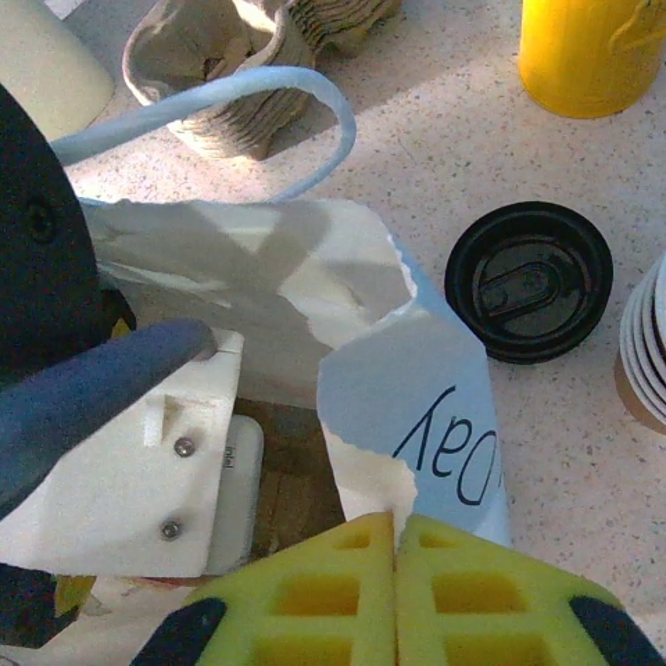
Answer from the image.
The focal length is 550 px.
### Someone who gets it wrong says the yellow cup is on which side of the gripper in the camera view, right or left?
left

### Reading the image line by line, starting at the top like a page of text, which of the yellow cup or the black lid comes later?
the black lid

### Laying a cloth over one half of the frame, left or right, which half leaves the yellow cup uncovered?
left

